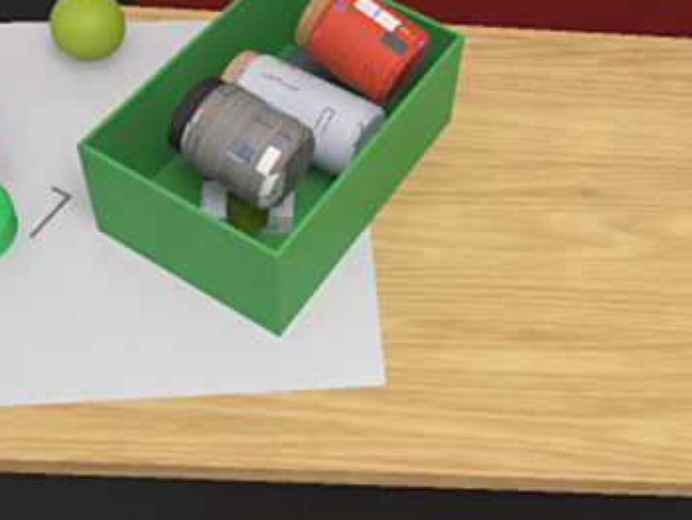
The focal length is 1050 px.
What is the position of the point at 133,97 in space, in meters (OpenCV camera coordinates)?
(-0.181, -0.139, 0.894)

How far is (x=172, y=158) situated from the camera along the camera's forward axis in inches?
39.62

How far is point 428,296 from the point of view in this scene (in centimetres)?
93.6

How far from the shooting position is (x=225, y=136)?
84.9 cm

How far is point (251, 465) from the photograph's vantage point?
2.769ft

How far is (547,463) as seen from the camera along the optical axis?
0.85 metres

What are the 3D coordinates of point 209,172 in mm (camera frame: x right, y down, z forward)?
(-112, -73, 872)

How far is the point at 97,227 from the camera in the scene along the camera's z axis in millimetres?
958

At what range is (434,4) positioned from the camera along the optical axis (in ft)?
4.77

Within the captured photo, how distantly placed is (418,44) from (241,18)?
184 mm

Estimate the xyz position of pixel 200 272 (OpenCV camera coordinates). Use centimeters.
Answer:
(-12.4, 1.0, 90.4)

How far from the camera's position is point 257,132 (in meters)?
0.85

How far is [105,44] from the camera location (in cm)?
104.2
